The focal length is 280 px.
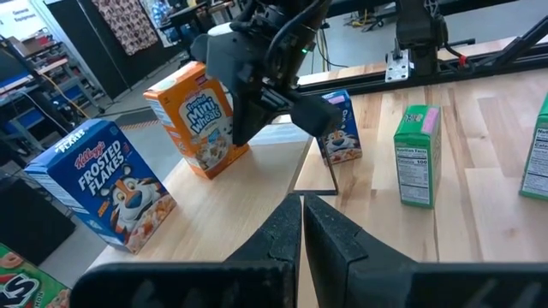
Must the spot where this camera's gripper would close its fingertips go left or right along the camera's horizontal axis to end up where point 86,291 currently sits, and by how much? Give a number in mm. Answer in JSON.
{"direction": "left", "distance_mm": 35}

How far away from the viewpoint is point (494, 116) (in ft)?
1.57

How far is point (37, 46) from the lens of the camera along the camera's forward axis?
3806 millimetres

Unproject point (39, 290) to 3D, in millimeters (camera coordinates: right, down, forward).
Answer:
(-173, 98, 201)

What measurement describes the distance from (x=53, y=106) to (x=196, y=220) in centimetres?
311.9

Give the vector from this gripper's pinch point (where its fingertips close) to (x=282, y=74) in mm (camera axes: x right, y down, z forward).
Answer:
(-4, -102, 168)

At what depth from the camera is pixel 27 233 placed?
1.92 metres

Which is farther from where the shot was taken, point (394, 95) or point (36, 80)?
point (36, 80)

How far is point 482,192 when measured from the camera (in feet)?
1.22

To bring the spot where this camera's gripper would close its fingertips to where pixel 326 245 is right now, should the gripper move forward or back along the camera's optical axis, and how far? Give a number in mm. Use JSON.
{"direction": "back", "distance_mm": 38}

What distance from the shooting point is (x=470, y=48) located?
2.211 feet

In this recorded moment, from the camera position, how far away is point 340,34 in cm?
387.9

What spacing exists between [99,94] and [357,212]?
17.032ft

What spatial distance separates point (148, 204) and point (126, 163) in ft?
0.16

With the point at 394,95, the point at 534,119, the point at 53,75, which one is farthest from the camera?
the point at 53,75

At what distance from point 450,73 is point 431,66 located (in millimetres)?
39

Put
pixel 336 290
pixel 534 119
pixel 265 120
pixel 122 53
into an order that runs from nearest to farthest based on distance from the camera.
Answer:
pixel 336 290 → pixel 265 120 → pixel 534 119 → pixel 122 53

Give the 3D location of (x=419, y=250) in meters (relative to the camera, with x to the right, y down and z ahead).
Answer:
(0.177, 0.116, 0.341)

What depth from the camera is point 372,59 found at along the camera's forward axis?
113.89 inches

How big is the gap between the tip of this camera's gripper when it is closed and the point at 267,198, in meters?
0.18

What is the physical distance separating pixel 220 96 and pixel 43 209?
238.9 cm

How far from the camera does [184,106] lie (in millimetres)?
302

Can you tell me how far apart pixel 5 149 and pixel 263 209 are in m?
3.90

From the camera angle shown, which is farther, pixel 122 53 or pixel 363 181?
pixel 122 53

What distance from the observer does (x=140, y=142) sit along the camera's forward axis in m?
3.10

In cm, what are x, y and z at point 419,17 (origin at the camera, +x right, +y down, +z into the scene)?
(27.7, -27.2, 53.4)

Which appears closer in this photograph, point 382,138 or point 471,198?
point 471,198
